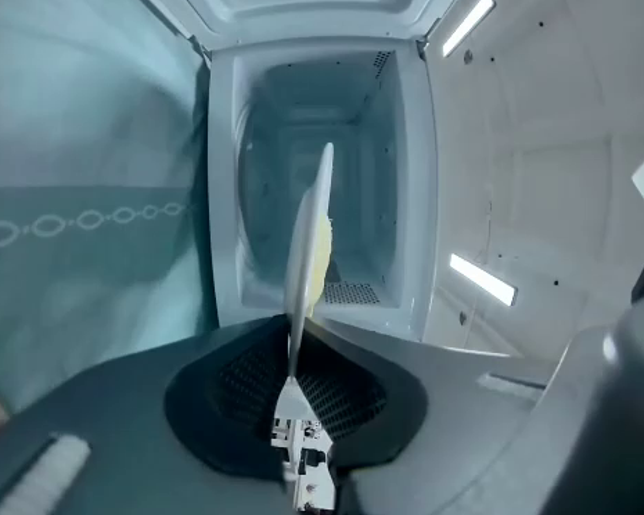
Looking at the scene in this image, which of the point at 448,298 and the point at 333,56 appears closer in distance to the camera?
the point at 333,56

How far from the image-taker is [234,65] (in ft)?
0.481

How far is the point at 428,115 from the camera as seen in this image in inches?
6.68

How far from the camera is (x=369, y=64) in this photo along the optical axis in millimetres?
176

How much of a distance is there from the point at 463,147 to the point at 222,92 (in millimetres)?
4493

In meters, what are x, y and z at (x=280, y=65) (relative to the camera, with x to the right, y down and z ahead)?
(-0.041, -0.217, 0.171)

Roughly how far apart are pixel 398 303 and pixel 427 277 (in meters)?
0.042

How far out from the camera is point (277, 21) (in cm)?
11.0

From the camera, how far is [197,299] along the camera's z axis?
216mm

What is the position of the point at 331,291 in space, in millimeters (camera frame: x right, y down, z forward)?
(12, 43, 269)

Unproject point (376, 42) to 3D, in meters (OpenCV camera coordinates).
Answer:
(0.065, -0.211, 0.141)

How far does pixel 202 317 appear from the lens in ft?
0.754

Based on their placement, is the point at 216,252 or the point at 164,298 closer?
the point at 164,298

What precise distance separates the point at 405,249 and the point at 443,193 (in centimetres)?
472.6

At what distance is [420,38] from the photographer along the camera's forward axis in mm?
131

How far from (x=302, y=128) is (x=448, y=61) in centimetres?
487.1

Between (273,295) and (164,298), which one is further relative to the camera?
(273,295)

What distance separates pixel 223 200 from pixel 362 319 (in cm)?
19.4

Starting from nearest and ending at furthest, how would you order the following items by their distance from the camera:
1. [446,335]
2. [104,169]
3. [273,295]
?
[104,169]
[273,295]
[446,335]

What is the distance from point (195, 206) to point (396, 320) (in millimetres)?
255

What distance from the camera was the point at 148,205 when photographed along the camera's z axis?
12.9 cm

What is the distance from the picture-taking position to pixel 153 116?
0.110 meters

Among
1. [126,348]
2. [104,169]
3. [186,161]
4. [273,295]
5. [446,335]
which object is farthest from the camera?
[446,335]
